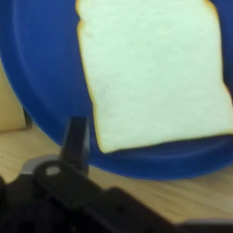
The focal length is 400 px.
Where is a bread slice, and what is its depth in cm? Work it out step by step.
Location: (158, 59)
Opposite edges: (83, 68), (221, 41)
Span in pixels = √((221 - 83)² + (68 - 41)²) = 141 px
Physical span ≈ 10.2 cm
Depth = focal length × physical span / span in pixels = 400 × 10.2 / 141 = 28.9 cm
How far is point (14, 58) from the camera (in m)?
0.334
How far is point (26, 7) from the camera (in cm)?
32.8
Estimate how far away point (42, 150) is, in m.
0.352
